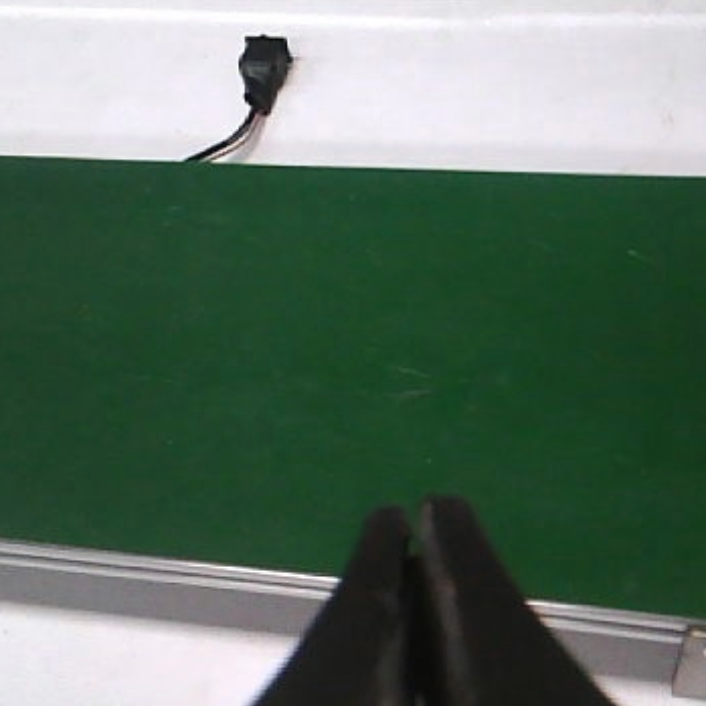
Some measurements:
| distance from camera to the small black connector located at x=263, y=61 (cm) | 47.7 |
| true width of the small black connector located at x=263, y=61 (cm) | 2.3 |
